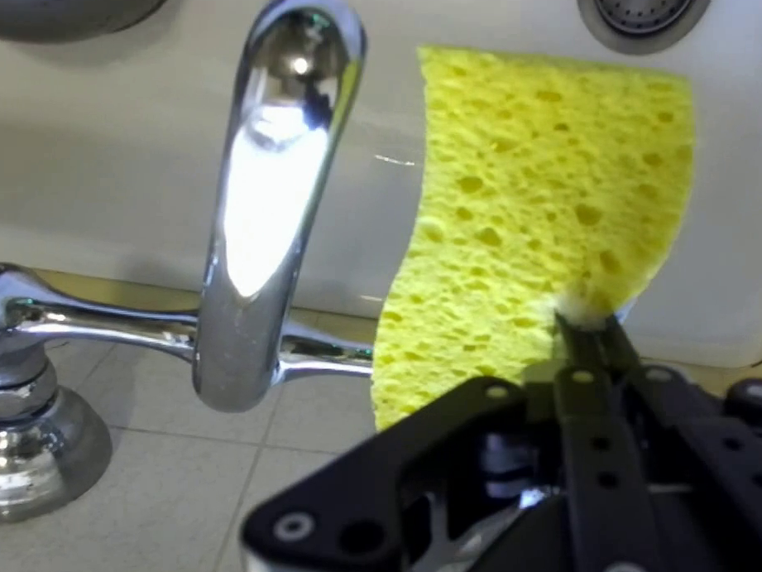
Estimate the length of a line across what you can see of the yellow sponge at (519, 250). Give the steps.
Physical size ≈ 5.9 cm
Edges: (412, 234), (659, 271)
Apparent size = √((659 - 412)² + (271 - 234)²) = 250 px
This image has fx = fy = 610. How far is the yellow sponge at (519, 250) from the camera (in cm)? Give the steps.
Distance from the camera = focal length · physical size / apparent size = 610 · 5.9 / 250 = 14.4 cm
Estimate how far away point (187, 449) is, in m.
0.324
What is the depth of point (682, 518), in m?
0.090
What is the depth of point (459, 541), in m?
0.112
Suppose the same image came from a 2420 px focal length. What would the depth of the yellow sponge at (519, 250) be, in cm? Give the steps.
Distance from the camera = focal length · physical size / apparent size = 2420 · 5.9 / 250 = 57.1 cm
